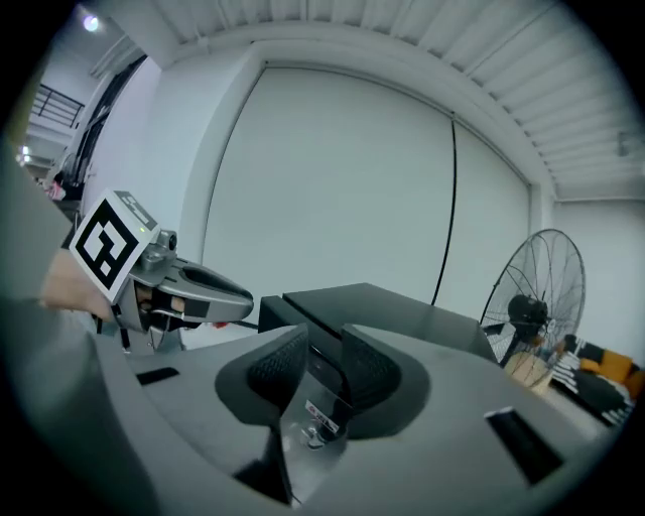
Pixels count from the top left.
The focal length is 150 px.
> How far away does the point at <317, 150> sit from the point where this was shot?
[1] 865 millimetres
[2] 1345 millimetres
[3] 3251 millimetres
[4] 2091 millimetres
1
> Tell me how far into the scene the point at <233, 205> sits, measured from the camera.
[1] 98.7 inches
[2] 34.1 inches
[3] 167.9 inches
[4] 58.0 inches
2
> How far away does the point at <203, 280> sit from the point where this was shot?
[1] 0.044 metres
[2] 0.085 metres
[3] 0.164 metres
3
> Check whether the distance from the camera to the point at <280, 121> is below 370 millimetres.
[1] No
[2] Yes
1
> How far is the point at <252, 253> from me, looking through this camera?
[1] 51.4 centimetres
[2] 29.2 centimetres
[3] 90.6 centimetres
3
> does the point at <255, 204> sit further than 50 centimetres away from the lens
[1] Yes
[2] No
1
